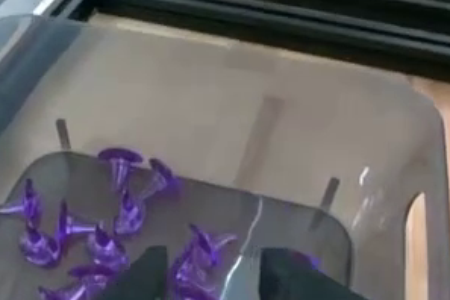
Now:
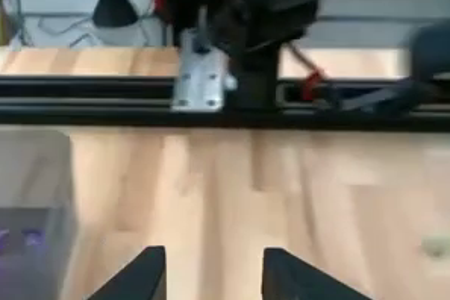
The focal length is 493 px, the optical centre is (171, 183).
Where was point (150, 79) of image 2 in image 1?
out of view
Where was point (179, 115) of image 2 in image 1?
out of view
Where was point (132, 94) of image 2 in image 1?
[424, 21]
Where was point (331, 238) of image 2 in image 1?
out of view
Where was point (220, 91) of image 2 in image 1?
out of view
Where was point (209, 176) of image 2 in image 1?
out of view
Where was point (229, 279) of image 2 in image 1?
out of view
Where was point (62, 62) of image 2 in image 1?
out of view
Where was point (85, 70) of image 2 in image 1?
out of view
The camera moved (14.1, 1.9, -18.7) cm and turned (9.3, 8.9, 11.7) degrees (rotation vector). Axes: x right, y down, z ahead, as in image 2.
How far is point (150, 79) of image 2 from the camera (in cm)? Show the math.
Match in image 1: out of view, so can't triangulate
Estimated depth ≈ 56.6 cm
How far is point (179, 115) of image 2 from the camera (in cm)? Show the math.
Match in image 1: out of view, so can't triangulate
Estimated depth ≈ 51.6 cm
